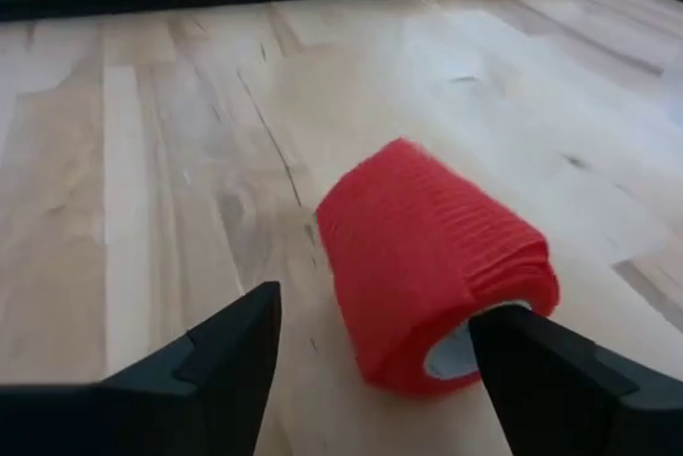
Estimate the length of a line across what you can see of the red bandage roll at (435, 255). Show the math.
Physical size ≈ 4.9 cm
Endpoints: (349, 335), (494, 201)
Size in pixels = √((494 − 349)² + (335 − 201)²) = 197 px
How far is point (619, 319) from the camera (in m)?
0.142
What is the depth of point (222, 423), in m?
0.065
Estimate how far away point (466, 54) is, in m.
0.293
